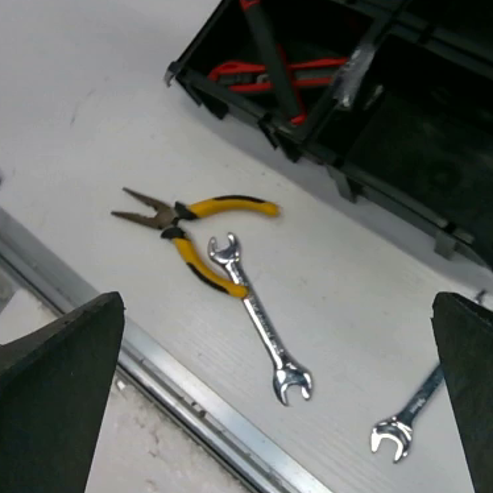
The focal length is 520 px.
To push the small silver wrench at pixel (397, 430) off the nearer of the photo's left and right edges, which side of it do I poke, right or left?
left
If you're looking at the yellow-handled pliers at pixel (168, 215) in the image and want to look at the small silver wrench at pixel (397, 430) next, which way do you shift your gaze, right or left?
right
